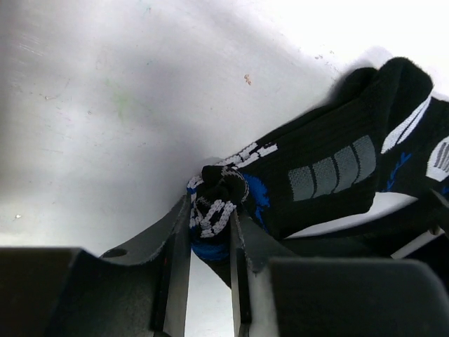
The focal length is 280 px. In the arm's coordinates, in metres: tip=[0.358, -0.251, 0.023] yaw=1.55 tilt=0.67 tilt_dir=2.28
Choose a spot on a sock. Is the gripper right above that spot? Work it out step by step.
Sock: at (309, 173)
Spot straight below the gripper: (212, 202)
Gap right in the picture ≈ 0.063 m
Gap up in the picture ≈ 0.006 m
Picture right, in the arm's axes = (cos(yaw), sin(yaw)) = (cos(1.55), sin(1.55)) = (0.021, 1.000)
Picture up, in the arm's axes = (-sin(yaw), cos(yaw)) = (-1.000, 0.021)
Move = gap right · picture right + gap up · picture up = 0.063 · (0.021, 1.000) + 0.006 · (-1.000, 0.021) = (-0.005, 0.063) m
Goal = tip + move = (0.358, -0.251) + (-0.005, 0.063) = (0.353, -0.188) m
Distance to move = √((-0.005)² + 0.063²) = 0.063 m
Lined up (within 0.02 m)? 0.063 ≥ 0.02, so no
